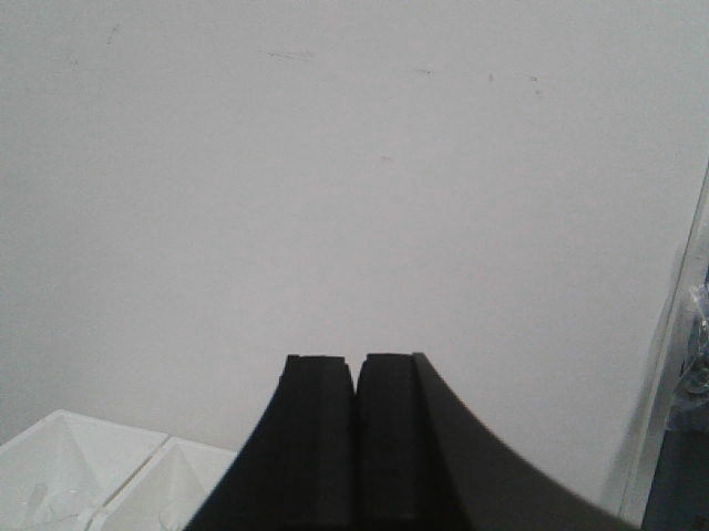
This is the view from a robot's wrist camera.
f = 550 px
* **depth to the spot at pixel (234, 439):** 78.3 centimetres
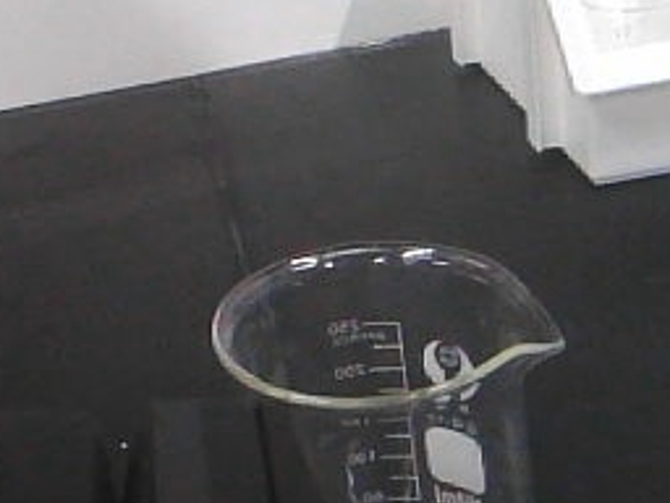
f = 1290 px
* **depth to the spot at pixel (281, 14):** 82.0 centimetres
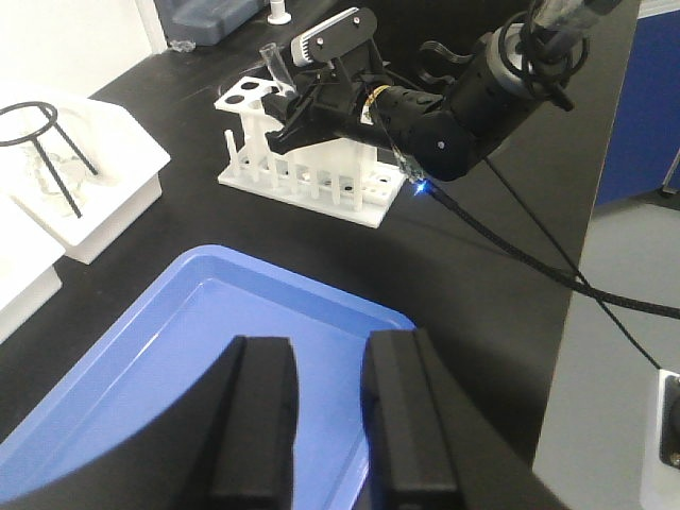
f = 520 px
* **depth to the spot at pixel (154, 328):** 50.1 centimetres
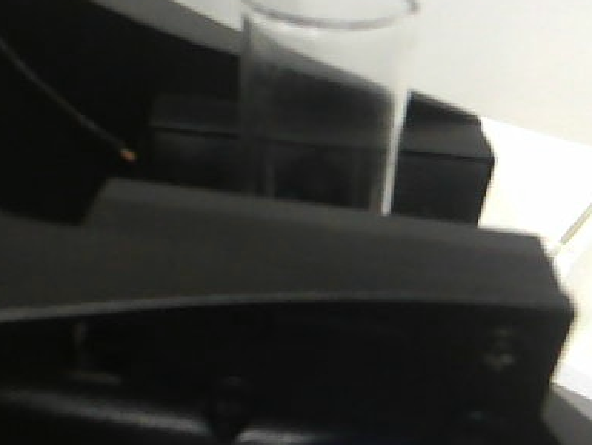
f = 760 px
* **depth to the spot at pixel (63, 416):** 7.1 centimetres
